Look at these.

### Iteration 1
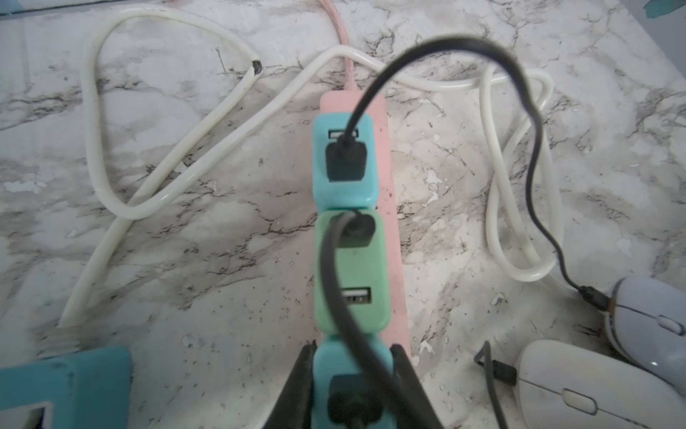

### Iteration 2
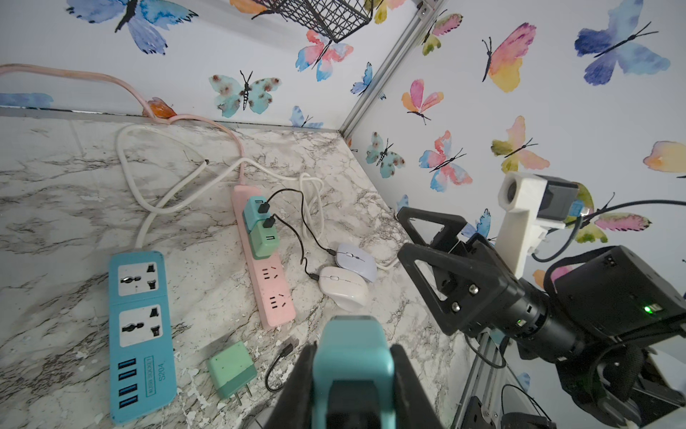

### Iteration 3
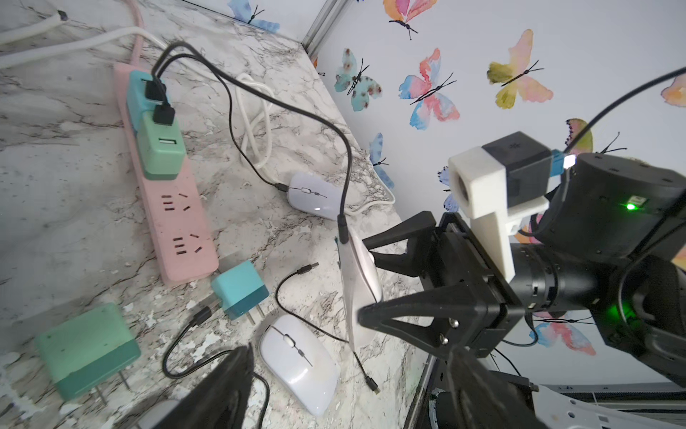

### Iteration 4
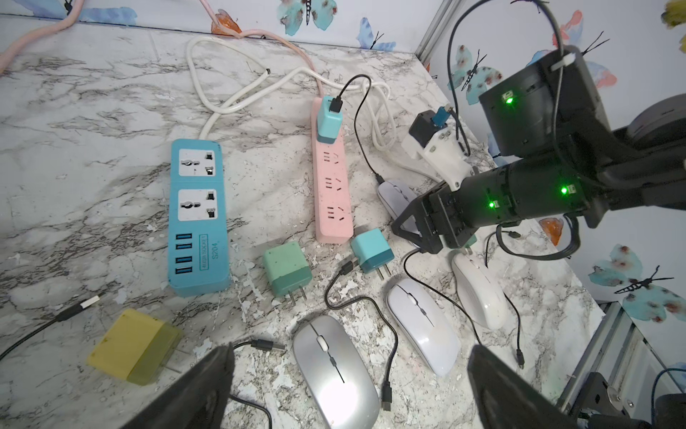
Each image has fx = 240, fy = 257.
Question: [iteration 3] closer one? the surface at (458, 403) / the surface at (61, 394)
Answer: surface at (458, 403)

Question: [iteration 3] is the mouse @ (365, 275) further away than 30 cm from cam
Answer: No.

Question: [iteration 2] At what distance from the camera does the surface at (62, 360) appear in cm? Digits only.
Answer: 23.0

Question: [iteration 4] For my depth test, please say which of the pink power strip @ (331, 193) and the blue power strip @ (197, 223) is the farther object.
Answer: pink power strip

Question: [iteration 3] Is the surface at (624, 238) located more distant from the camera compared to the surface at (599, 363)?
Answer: No.

